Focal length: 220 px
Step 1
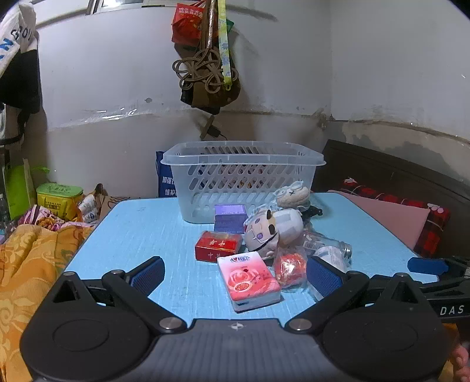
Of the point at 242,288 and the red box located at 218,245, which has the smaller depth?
the point at 242,288

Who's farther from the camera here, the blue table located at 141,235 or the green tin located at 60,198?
The farther one is the green tin.

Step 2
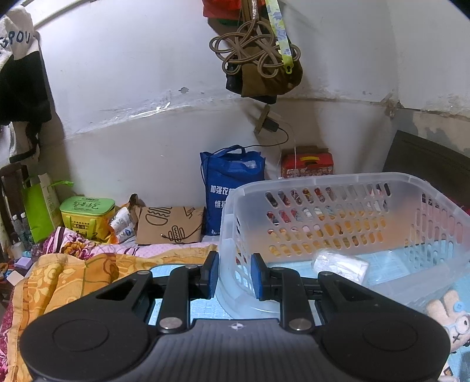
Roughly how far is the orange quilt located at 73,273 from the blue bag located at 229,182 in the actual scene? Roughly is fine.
Estimated: 686 millimeters.

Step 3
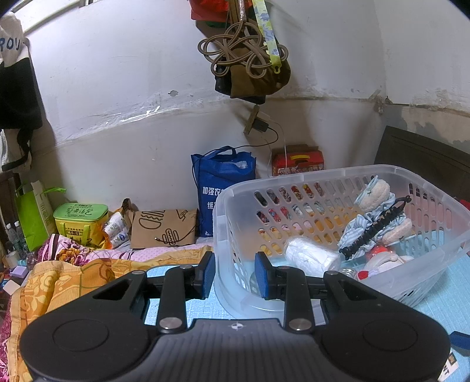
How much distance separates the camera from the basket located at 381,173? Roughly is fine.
Roughly 272 millimeters.

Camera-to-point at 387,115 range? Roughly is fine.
Depth: 991 millimeters.

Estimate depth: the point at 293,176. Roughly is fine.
268 millimeters, roughly.

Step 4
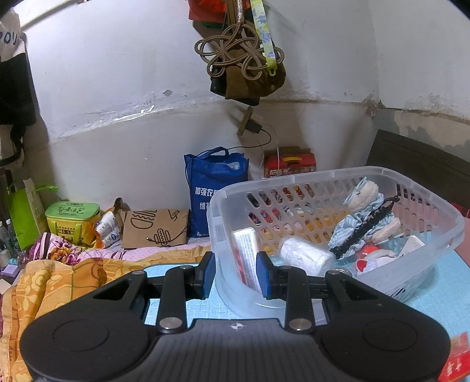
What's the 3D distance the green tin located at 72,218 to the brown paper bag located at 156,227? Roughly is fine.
Close to 399 millimeters.

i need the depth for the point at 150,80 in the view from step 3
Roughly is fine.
Maybe 750 millimeters.

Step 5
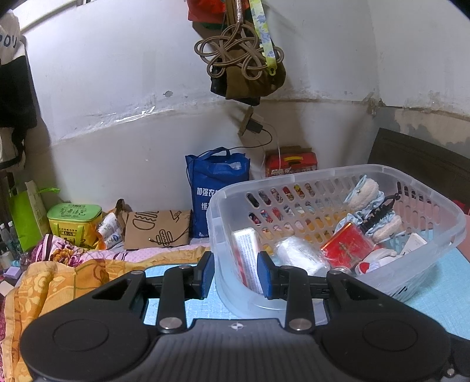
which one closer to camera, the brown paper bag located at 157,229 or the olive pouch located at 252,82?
The olive pouch is in front.

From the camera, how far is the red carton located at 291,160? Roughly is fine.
It's 1009 millimeters away.

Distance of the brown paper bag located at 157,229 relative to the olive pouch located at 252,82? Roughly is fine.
About 721 millimeters.

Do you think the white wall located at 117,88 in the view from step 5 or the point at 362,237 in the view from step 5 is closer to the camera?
The point at 362,237 in the view from step 5, I think.

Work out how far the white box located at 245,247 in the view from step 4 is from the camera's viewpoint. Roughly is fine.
Its depth is about 209 millimeters.

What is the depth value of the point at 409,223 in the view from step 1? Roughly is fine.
Roughly 681 millimeters from the viewpoint.

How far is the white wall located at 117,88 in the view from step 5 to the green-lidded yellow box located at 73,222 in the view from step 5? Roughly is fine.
Close to 603 millimeters.

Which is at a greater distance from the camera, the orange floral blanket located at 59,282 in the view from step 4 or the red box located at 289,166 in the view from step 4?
The red box lies farther out.

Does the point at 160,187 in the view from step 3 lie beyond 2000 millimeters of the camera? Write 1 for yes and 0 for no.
0

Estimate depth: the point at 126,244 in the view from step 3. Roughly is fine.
914 millimeters or so.

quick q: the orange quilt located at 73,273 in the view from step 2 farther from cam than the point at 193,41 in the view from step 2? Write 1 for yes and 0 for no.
0

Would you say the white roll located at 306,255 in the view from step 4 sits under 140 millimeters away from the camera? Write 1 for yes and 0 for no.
0

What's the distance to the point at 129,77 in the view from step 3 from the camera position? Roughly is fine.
Maybe 724 millimeters.

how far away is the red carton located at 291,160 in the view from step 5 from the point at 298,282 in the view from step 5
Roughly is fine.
About 988 millimeters apart.

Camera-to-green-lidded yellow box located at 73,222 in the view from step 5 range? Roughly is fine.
I'd say 754 millimeters.

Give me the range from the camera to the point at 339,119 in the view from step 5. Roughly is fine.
About 1011 millimeters.

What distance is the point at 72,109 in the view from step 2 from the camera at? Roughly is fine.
That's 723 millimeters.

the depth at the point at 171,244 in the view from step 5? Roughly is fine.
Roughly 899 millimeters.

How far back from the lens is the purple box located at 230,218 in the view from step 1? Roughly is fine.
The camera is 345 millimeters from the purple box located at 230,218 in the view from step 1.

